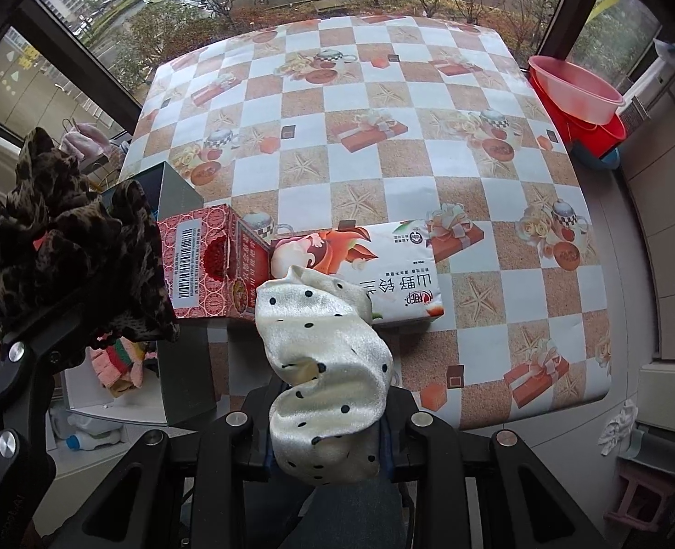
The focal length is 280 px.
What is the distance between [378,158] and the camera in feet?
1.114

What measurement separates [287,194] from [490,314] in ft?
0.921

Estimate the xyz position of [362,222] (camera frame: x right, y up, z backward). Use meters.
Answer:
(0.029, 0.060, -0.322)

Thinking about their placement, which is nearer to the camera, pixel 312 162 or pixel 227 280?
pixel 227 280

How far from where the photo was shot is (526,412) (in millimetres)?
252

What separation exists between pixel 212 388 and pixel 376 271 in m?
0.231

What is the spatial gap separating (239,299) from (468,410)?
0.852 feet

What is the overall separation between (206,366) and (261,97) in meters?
0.407

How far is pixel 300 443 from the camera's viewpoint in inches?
2.56

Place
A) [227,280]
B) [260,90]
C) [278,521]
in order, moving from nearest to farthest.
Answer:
1. [227,280]
2. [278,521]
3. [260,90]

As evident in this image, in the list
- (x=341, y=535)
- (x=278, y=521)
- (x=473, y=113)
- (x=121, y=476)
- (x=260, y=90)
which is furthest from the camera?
(x=260, y=90)

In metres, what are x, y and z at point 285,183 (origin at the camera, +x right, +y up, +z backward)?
(-0.065, 0.117, -0.343)

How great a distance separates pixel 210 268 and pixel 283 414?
126mm

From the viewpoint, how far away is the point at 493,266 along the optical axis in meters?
0.298

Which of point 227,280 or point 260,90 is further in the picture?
point 260,90

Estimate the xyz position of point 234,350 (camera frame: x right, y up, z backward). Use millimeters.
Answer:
(-119, -87, -304)

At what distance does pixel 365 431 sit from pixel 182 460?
0.054 meters

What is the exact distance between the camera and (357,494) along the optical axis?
27.0cm

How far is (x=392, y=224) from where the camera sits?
25.6 cm

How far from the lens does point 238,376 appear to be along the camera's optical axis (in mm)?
296

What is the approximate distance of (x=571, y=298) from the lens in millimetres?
276

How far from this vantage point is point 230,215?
0.180 m
